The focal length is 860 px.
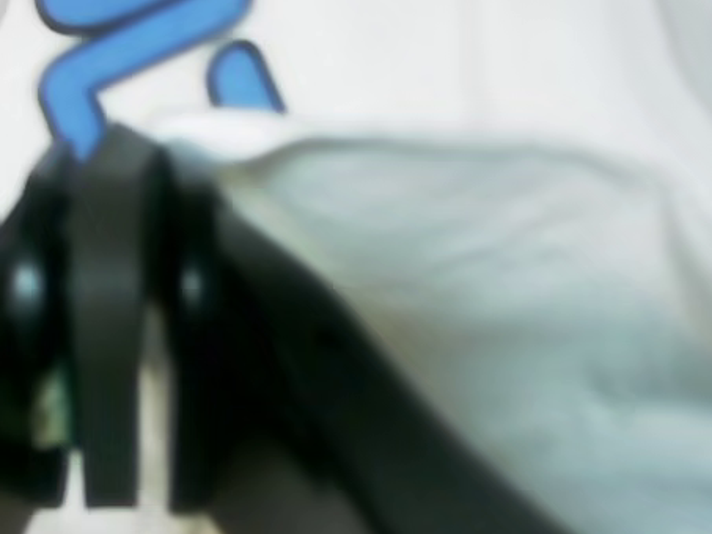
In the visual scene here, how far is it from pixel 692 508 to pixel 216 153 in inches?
5.38

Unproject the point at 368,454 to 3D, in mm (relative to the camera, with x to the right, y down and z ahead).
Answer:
(0, 15, 71)

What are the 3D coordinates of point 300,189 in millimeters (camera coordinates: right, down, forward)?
(-14, -19, 214)

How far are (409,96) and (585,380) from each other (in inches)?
3.04

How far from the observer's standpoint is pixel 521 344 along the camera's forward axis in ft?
0.648

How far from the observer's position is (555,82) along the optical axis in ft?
0.690

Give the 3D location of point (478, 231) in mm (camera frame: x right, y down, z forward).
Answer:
(24, -8, 199)

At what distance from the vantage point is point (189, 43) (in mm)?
248

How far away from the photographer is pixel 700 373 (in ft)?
0.634

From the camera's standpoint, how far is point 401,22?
8.90 inches

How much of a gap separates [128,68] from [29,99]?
1.58 inches

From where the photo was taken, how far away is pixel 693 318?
7.62 inches

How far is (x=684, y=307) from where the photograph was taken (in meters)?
0.194

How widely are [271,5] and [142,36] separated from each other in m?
0.043

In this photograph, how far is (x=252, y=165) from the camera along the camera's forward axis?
0.748 feet

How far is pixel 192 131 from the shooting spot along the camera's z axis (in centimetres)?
24.3
